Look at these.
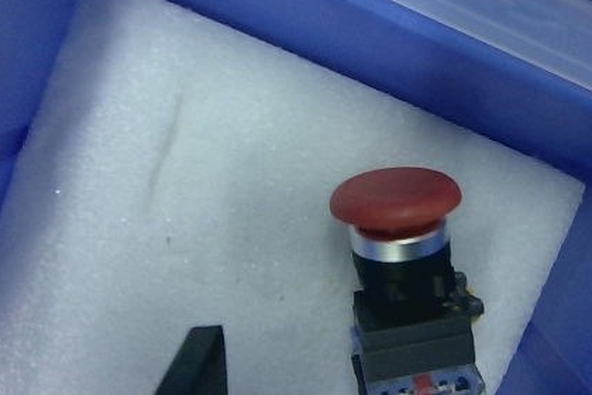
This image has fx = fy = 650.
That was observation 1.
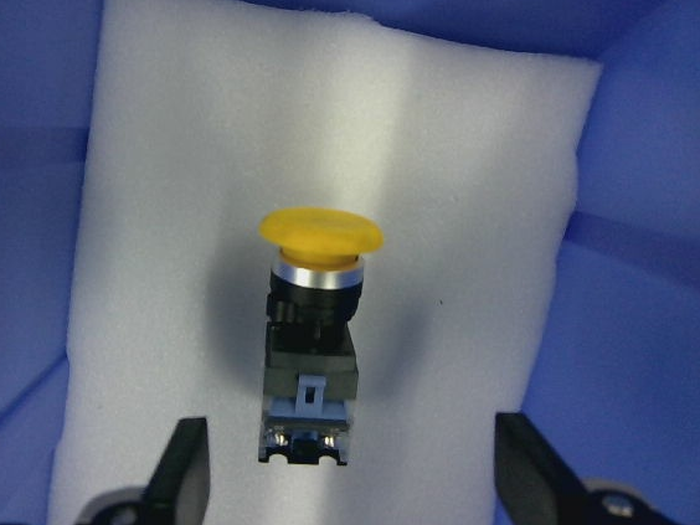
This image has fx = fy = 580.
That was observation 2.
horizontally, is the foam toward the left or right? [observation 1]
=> left
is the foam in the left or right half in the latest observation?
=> left
